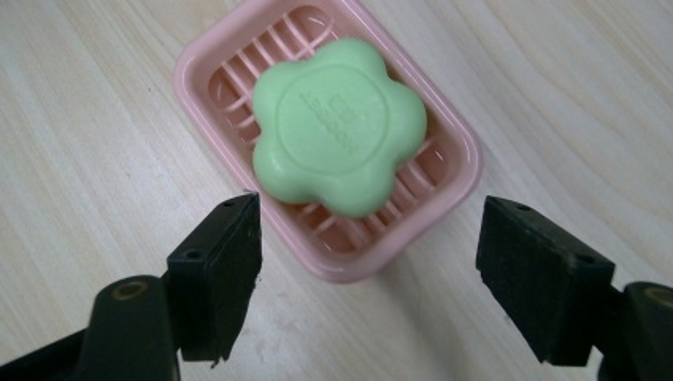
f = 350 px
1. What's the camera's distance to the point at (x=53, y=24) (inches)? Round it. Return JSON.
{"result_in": 7}
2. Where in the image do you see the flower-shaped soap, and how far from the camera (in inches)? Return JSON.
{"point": [337, 126], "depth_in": 5}
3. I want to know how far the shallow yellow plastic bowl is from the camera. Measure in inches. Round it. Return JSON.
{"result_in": null}
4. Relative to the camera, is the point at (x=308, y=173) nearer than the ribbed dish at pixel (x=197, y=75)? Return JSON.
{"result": true}
